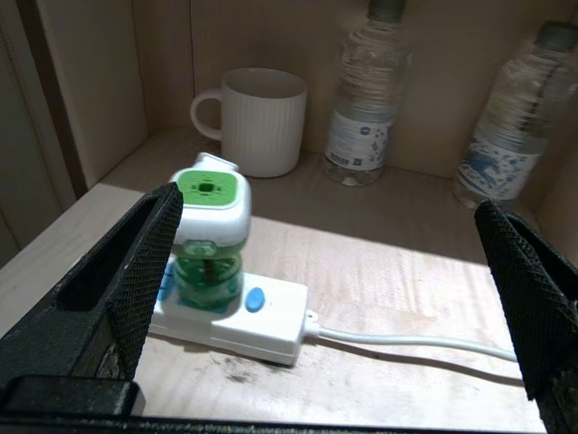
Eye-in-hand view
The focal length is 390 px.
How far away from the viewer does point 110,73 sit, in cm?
Approximately 39.2 cm
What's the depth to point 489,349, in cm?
Approximately 26.9 cm
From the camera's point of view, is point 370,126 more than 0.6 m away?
No
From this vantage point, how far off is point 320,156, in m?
Approximately 0.489 m
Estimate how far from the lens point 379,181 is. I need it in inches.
Approximately 18.0 in
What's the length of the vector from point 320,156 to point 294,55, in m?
Approximately 0.124 m
